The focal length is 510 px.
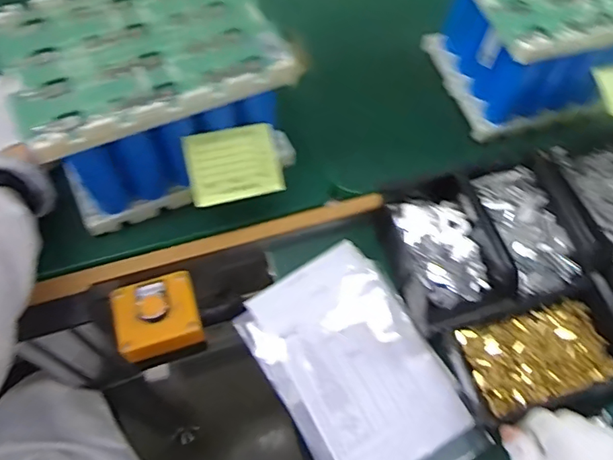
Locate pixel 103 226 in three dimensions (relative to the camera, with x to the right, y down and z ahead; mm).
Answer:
(-216, -4, 559)

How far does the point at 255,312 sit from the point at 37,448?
0.289m

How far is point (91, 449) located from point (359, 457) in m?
0.327

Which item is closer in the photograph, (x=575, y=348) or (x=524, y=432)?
(x=524, y=432)

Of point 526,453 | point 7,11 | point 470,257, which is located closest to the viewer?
point 526,453

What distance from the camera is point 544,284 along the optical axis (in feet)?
1.856

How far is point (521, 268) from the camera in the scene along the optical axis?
1.901 feet

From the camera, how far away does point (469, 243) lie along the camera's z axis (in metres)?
0.604

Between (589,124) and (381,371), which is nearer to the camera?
(381,371)

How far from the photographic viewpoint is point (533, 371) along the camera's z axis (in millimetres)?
521

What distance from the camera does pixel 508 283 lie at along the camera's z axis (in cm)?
54.9

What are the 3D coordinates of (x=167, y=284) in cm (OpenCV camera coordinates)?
(-14.6, 5.7, 54.7)

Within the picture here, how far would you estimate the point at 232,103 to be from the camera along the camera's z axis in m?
0.494

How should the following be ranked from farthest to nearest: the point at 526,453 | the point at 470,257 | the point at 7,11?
1. the point at 470,257
2. the point at 7,11
3. the point at 526,453

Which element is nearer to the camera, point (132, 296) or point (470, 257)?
point (132, 296)

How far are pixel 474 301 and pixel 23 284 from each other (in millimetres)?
442

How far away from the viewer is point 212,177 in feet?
1.699

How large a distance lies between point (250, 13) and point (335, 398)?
0.405 meters

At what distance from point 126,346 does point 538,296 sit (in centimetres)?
43.2

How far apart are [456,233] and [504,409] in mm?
205

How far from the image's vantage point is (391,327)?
1.876ft

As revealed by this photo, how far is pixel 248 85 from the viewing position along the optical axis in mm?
483

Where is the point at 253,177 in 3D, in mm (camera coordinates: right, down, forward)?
(-55, -54, 537)
